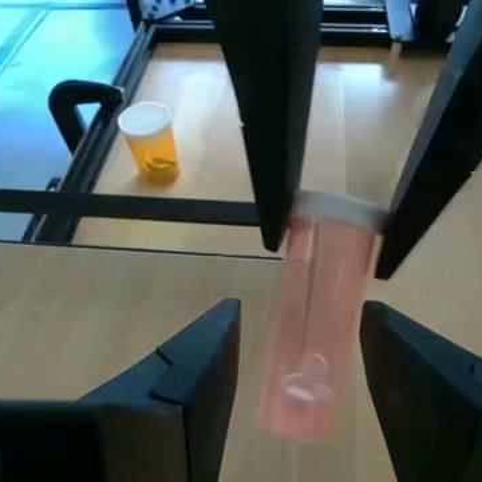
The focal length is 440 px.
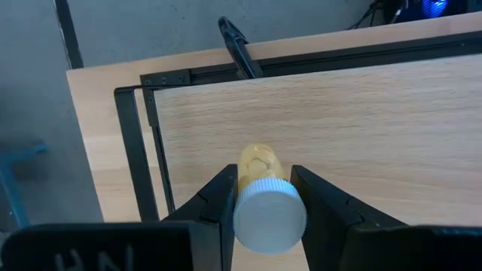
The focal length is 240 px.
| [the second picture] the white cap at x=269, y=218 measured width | 2.3cm |
